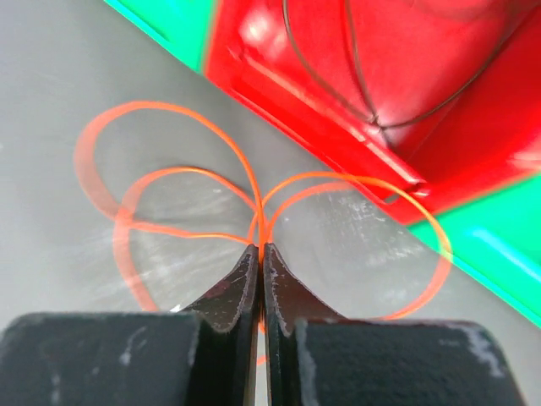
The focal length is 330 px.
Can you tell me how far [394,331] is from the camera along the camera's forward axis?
33 millimetres

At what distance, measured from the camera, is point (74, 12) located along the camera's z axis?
17.4cm

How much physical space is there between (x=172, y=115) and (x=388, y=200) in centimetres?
12.2

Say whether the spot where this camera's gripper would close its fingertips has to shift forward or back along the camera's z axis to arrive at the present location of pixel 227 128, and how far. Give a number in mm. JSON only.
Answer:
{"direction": "forward", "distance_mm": 33}

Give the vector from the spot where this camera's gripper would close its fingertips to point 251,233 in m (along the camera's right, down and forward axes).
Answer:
(-0.007, -0.004, 0.046)

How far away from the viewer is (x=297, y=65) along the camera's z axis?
0.17m

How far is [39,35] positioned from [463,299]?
0.28 meters

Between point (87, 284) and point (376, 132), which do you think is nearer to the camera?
point (376, 132)

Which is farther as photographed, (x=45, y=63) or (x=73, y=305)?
(x=73, y=305)

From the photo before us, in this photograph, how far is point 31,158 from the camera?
19.3 cm

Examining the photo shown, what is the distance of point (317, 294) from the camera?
0.657ft

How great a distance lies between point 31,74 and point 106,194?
77 millimetres

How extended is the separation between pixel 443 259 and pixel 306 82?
0.13 meters

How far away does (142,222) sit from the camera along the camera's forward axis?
7.75 inches

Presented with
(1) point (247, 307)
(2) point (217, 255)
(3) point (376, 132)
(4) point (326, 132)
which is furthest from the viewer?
(2) point (217, 255)

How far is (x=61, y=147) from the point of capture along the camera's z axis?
0.624 feet

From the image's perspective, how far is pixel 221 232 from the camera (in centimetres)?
19.5

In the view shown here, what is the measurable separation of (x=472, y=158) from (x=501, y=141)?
1.1 centimetres

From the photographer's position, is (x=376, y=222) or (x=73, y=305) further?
(x=73, y=305)

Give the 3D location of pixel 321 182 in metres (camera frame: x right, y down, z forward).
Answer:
(0.029, -0.013, 0.186)

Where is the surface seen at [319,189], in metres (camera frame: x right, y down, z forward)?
(0.028, -0.009, 0.187)

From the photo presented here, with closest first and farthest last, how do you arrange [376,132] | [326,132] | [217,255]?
[326,132] → [376,132] → [217,255]

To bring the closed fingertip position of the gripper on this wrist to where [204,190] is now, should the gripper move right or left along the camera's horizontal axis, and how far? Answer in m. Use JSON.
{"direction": "left", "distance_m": 0.034}

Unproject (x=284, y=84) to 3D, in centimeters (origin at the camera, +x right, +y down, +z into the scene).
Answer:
(0.6, -4.9, 13.3)

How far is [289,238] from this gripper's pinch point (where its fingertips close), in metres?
0.05

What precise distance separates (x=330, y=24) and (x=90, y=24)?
0.13 meters

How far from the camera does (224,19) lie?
0.398 ft
